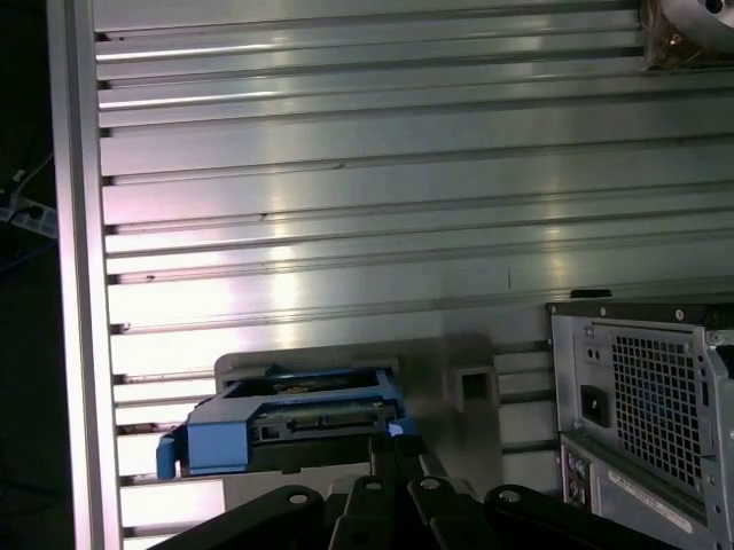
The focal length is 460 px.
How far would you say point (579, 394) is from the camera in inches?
13.59

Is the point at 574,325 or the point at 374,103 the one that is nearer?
the point at 574,325

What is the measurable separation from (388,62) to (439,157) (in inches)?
3.55

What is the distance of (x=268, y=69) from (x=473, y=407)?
319mm

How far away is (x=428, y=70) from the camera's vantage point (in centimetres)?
37.5

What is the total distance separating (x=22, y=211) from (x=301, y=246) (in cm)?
117.0

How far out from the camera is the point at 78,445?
35.5cm

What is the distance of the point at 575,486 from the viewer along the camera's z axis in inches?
13.15

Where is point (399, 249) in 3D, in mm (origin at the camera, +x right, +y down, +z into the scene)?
(29, -25, 368)

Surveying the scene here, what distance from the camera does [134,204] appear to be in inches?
14.40

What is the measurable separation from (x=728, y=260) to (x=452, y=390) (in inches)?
10.21

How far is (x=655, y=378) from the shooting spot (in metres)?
0.25

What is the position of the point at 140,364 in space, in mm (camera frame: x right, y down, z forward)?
(-178, 67, 360)

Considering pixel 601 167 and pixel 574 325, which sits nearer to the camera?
pixel 574 325

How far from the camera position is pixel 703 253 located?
0.37 meters

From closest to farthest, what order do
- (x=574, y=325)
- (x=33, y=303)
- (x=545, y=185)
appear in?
1. (x=574, y=325)
2. (x=545, y=185)
3. (x=33, y=303)

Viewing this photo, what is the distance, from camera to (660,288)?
37.1 cm

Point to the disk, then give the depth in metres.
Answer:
(288, 418), 0.209 metres
